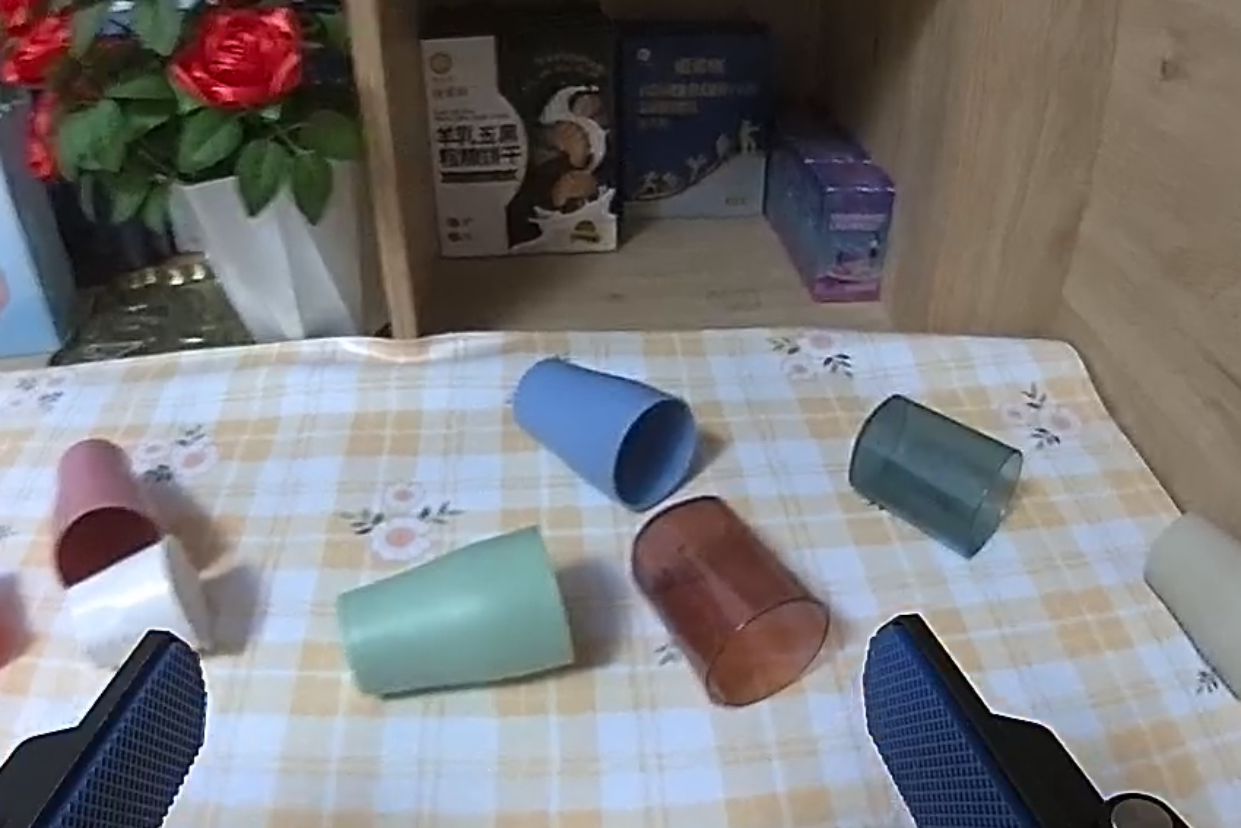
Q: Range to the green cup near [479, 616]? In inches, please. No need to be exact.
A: Looks like 16 inches.
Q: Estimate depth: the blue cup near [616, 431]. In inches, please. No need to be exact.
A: It's 20 inches away.
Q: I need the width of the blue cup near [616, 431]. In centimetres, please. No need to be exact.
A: Just about 6 centimetres.
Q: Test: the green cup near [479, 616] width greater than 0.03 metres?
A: Yes
